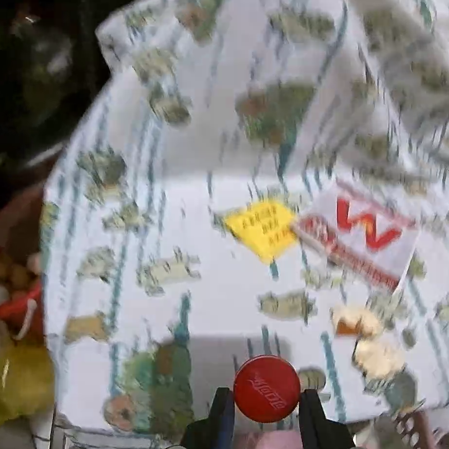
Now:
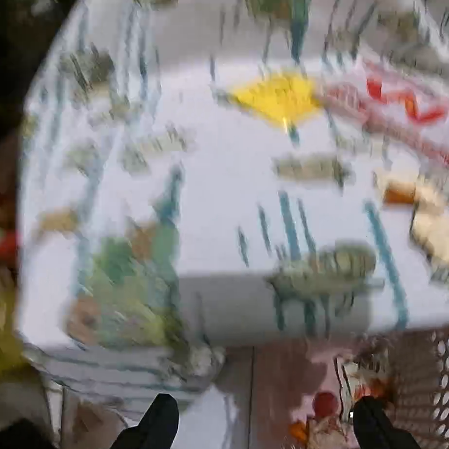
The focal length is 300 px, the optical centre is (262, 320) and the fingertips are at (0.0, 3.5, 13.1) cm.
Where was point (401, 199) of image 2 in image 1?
[348, 330]
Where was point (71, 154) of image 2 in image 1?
[92, 258]
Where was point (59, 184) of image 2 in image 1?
[82, 284]
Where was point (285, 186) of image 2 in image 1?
[266, 321]
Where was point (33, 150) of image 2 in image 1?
[53, 242]
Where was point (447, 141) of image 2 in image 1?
[395, 265]
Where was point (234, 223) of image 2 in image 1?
[230, 351]
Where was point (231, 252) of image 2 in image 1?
[229, 373]
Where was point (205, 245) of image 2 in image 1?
[210, 367]
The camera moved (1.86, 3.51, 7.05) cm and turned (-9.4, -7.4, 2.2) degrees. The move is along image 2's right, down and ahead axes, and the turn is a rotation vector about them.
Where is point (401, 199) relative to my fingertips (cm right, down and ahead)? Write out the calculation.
Same point in image 1: (348, 330)
Lens distortion: too large to triangulate
Depth by eye ≈ 14.7 cm
Right of the camera ≈ 7.8 cm
Down from the camera ≈ -6.9 cm
From the fingertips = (right, down, depth) − fingertips = (7.8, -6.9, 14.7) − (0.0, 3.5, 13.1) = (7.8, -10.4, 1.6) cm
If I closed now, would that point be between the fingertips? no
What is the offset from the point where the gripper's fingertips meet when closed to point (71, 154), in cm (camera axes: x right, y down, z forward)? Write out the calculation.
Same point in image 1: (92, 258)
Lens distortion: too large to triangulate
Depth by eye ≈ 16.4 cm
Right of the camera ≈ -14.3 cm
Down from the camera ≈ -12.4 cm
From the fingertips = (right, down, depth) − fingertips = (-14.3, -12.4, 16.4) − (0.0, 3.5, 13.1) = (-14.3, -15.9, 3.3) cm
If I closed now, would that point be between the fingertips? no
